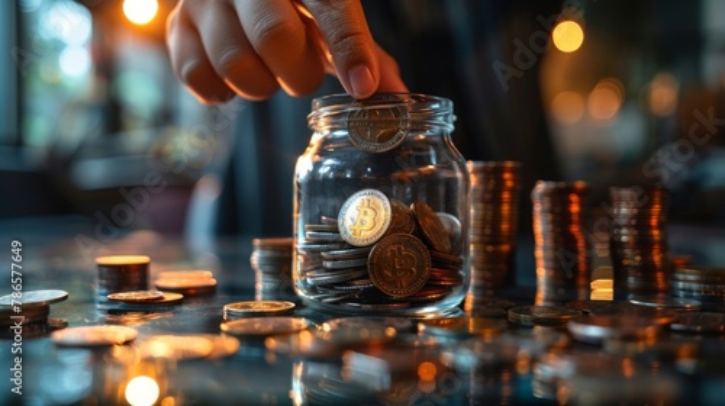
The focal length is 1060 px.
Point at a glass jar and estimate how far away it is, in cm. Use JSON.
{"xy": [380, 209], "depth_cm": 42.9}
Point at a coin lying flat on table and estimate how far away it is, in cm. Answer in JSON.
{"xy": [264, 326], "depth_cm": 38.7}
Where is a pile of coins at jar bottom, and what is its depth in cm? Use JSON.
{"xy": [380, 255], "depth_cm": 42.3}
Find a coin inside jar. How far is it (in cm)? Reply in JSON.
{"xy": [399, 264], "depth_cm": 42.2}
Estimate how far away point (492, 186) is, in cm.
55.0
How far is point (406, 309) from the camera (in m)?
0.429
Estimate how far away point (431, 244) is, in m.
0.431
